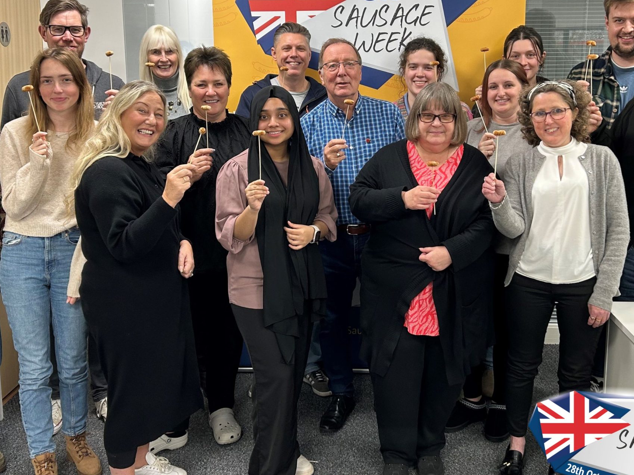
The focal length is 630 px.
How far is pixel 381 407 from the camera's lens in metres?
2.44

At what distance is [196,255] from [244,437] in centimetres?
86

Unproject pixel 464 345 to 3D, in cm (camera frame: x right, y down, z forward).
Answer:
(55, 40, 233)

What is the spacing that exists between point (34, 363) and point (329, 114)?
1545 millimetres

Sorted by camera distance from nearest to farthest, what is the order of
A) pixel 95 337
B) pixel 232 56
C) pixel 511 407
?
pixel 95 337
pixel 511 407
pixel 232 56

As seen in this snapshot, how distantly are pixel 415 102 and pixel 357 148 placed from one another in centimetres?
47

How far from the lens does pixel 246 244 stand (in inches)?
86.4

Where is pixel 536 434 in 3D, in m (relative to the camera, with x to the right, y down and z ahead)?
(0.47, 0.42, 1.36)

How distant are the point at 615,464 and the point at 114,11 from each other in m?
4.22

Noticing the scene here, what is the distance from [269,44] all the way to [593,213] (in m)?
2.00

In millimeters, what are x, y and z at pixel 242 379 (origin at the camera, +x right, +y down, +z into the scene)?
(-408, 779, 3450)

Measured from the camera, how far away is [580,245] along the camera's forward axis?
87.5 inches

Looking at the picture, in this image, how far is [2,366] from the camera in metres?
3.12

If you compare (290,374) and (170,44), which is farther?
(170,44)

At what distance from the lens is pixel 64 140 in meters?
2.24

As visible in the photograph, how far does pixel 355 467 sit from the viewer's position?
256cm

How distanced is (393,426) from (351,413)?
0.59m

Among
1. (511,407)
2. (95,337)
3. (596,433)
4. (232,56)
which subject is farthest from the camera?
(232,56)

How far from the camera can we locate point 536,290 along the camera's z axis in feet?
7.53

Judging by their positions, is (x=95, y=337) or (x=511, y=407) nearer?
(x=95, y=337)

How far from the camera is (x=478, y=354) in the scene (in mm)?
2361

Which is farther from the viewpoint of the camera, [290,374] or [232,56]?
[232,56]

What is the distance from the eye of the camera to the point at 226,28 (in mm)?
3436
